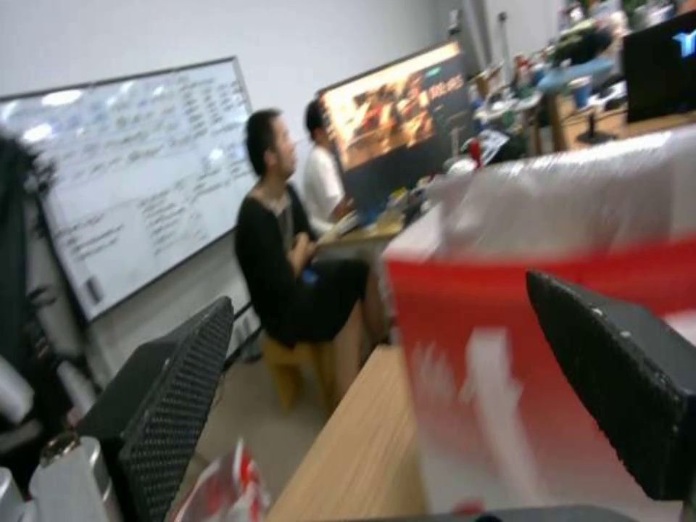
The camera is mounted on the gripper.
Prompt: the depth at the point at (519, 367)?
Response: The point at (519, 367) sits 0.3 m from the camera.

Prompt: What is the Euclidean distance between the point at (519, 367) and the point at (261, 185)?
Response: The Euclidean distance from the point at (519, 367) to the point at (261, 185) measures 1.7 m.

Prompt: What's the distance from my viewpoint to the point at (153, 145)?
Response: The point at (153, 145) lies at roughly 2.2 m from the camera.

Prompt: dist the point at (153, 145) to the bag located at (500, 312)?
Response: The straight-line distance between the point at (153, 145) and the bag located at (500, 312) is 2.4 m.

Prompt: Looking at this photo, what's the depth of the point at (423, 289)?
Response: From the lens, the point at (423, 289) is about 0.3 m away.

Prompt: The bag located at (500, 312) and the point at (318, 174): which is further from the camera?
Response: Of the two, the bag located at (500, 312) and the point at (318, 174), the farther is the point at (318, 174).

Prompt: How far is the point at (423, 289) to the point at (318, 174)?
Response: The 3D distance between the point at (423, 289) and the point at (318, 174) comes to 1.9 m.

